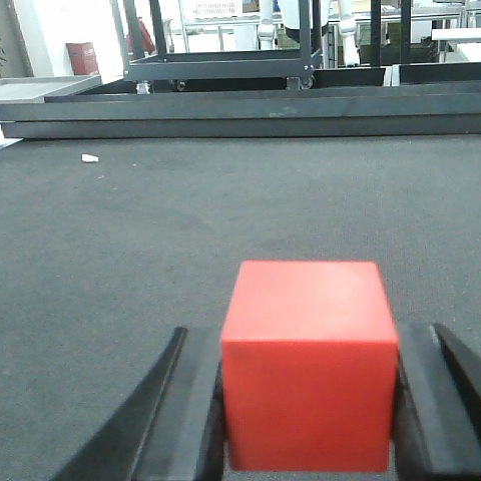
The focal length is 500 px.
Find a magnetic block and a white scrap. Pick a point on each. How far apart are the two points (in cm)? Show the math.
Magnetic block: at (311, 373), depth ≈ 9.3 cm
White scrap: at (89, 157), depth ≈ 94.2 cm
Offset across the image ≈ 43.0 cm
Depth offset = 94.2 − 9.3 = 84.9 cm
Distance = √(offset across the image² + depth offset²) = √(43.0² + 84.9²) = 95.2 cm
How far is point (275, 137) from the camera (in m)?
1.004
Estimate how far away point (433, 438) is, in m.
0.100
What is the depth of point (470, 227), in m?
0.603
